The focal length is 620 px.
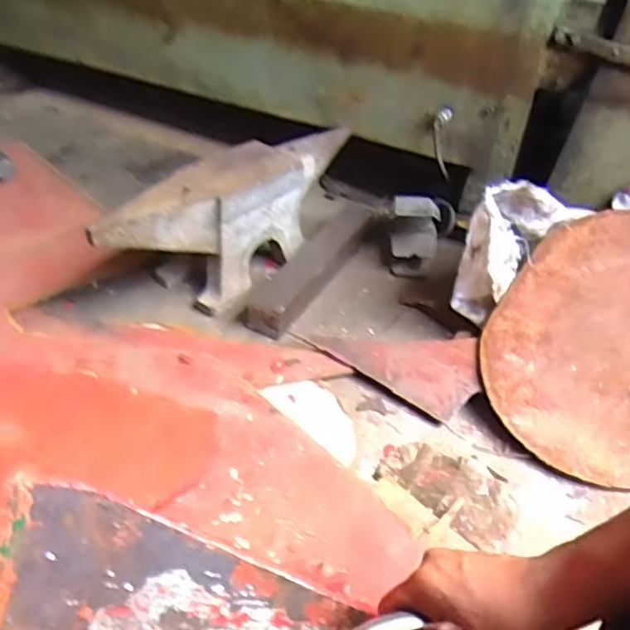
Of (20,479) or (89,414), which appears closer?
(20,479)

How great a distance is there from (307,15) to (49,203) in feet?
2.350

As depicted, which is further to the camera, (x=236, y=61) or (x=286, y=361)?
(x=236, y=61)

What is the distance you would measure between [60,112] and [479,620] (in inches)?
68.38

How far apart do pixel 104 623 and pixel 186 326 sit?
71.8 cm

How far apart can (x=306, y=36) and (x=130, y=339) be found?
34.99 inches

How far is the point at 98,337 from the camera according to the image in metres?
1.050

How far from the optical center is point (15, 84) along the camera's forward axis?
172.0cm

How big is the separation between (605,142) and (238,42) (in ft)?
3.049

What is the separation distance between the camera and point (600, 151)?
1.122 meters

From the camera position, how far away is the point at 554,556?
0.394 meters

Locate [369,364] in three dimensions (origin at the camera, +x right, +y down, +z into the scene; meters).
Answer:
(0.091, 0.082, 1.030)

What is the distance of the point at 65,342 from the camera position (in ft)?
3.360

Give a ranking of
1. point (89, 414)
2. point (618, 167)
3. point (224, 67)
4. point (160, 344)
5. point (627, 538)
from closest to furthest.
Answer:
point (627, 538) → point (89, 414) → point (160, 344) → point (618, 167) → point (224, 67)

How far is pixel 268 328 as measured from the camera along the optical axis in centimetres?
110.4

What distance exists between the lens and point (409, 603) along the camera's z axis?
417 millimetres

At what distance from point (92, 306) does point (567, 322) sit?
83.8 centimetres

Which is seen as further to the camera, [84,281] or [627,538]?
[84,281]

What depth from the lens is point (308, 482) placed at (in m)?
0.814

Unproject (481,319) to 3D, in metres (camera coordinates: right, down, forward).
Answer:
(0.298, 0.008, 1.106)

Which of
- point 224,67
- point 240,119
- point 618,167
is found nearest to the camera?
point 618,167

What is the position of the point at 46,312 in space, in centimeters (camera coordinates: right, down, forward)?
(-47.9, -0.5, 109.8)

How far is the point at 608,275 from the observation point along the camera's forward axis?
107.2 centimetres
